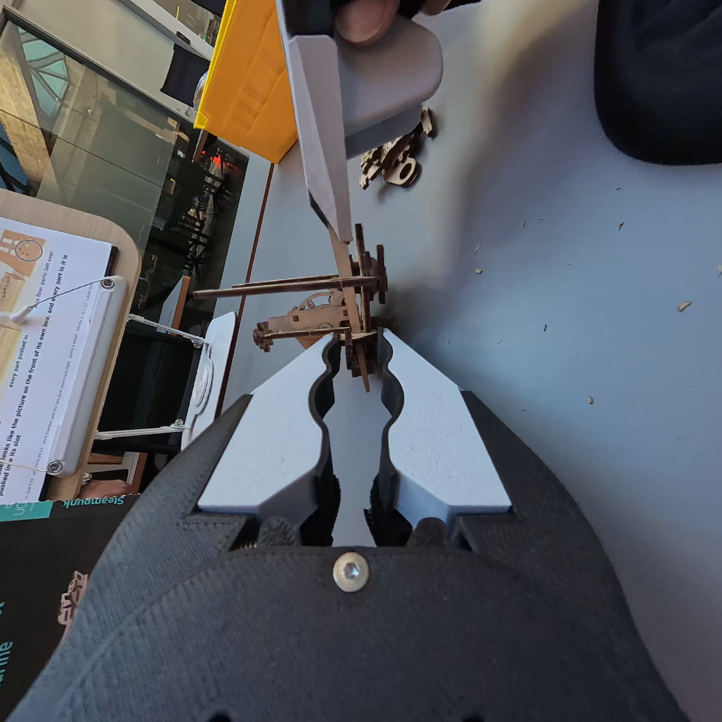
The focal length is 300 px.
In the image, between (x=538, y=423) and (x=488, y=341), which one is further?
(x=488, y=341)

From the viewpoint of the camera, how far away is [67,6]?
3.125 meters

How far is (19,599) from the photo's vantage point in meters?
0.226

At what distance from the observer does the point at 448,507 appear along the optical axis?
0.208 feet

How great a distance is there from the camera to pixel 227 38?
0.264m

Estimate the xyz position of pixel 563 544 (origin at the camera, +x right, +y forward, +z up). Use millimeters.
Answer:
(38, 57, -35)

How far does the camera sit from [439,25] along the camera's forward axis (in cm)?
19.8

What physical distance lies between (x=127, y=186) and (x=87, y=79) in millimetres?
1093

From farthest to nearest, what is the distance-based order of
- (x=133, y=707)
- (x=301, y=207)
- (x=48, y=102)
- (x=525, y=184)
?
1. (x=48, y=102)
2. (x=301, y=207)
3. (x=525, y=184)
4. (x=133, y=707)

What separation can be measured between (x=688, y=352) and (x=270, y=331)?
0.534 feet

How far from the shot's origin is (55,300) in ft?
1.039

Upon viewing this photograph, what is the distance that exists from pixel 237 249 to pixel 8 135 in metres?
4.767

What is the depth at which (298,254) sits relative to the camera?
0.984ft

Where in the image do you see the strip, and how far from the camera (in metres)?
(351, 297), 0.139 metres

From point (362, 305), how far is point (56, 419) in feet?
1.180

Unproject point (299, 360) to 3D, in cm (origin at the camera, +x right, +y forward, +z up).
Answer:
(-2.2, 11.1, 0.0)

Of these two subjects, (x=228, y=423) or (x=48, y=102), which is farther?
(x=48, y=102)

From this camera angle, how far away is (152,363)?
1.164 metres
